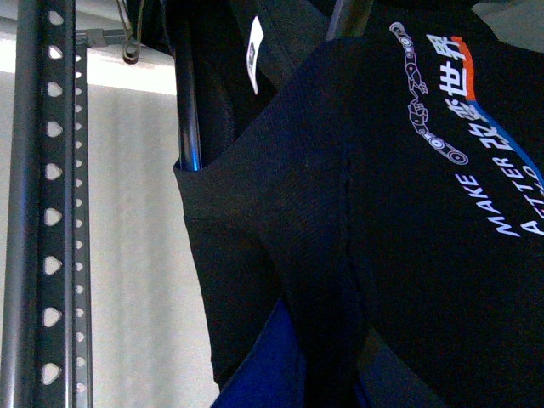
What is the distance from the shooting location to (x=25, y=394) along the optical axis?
1.017 ft

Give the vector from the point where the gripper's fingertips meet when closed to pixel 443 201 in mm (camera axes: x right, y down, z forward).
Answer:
(118, -24, 151)

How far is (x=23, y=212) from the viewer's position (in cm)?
35.1

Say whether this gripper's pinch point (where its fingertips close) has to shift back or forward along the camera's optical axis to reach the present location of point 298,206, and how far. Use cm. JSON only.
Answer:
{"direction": "back", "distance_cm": 3.3}

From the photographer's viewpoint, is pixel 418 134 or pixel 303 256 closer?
pixel 303 256

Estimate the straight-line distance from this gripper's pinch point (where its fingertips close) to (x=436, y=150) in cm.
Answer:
23.8

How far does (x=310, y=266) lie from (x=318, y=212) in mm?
11

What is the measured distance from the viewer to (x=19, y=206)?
0.351 metres

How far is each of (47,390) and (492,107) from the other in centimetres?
52.8

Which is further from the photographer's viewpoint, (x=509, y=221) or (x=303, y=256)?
(x=509, y=221)

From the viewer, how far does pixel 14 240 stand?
343 millimetres

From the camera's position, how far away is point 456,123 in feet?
1.046

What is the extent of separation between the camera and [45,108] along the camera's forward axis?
40.6 cm

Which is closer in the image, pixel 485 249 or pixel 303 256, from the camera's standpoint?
pixel 303 256

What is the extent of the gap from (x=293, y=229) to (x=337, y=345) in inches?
0.95

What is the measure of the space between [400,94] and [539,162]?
142mm

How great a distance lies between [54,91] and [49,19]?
10.5cm

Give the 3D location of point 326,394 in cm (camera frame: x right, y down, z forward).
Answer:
(1.1, 3.9, 7.0)

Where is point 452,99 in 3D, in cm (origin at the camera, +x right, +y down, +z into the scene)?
(17.9, -10.9, 33.3)

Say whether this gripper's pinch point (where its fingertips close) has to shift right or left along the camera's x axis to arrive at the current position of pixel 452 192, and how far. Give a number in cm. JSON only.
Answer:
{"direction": "right", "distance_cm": 13.0}

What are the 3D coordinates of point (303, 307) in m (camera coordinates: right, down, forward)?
(0.006, 0.020, 0.068)

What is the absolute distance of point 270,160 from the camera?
0.080m

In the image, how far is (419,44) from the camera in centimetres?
34.7

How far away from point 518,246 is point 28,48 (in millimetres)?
542

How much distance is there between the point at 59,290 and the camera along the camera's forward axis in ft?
1.186

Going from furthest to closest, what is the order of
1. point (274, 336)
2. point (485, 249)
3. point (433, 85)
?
1. point (433, 85)
2. point (485, 249)
3. point (274, 336)

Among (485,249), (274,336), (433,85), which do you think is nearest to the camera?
(274,336)
